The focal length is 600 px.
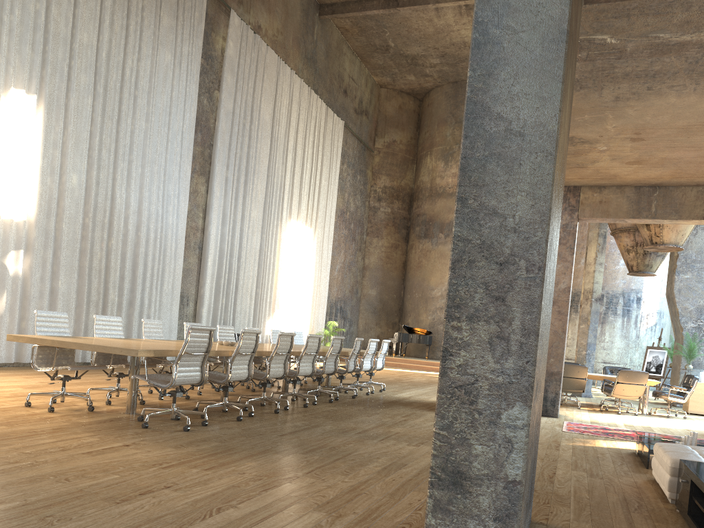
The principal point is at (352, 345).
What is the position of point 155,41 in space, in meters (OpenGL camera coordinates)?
(-3.98, 6.17, -12.26)

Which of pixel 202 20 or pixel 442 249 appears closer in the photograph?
pixel 202 20

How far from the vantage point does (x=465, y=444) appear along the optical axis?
289 centimetres

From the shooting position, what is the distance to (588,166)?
8.89 meters

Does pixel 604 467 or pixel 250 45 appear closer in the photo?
pixel 604 467

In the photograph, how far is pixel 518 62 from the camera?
2826mm

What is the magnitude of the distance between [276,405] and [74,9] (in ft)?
26.1

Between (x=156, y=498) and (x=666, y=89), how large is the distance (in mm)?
6153

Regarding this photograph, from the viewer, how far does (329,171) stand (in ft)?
69.0

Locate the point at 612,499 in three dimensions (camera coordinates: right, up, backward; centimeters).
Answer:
(200, -118, -463)

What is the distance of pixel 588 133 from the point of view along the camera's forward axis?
7.55m

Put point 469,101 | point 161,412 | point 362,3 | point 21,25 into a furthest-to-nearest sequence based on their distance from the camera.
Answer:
1. point 362,3
2. point 21,25
3. point 161,412
4. point 469,101

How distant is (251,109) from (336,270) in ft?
26.2

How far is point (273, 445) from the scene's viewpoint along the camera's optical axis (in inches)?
216

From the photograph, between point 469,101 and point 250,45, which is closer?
point 469,101

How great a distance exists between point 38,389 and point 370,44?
61.6 ft

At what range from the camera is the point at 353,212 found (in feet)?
78.7

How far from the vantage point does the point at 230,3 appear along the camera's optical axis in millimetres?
14915

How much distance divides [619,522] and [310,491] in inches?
81.1

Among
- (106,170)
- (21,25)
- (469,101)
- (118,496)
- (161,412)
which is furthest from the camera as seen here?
(106,170)

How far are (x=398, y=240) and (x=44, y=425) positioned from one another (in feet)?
72.1

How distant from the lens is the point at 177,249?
13.6 m

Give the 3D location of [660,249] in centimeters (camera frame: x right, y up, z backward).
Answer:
(705, 221, -1382)
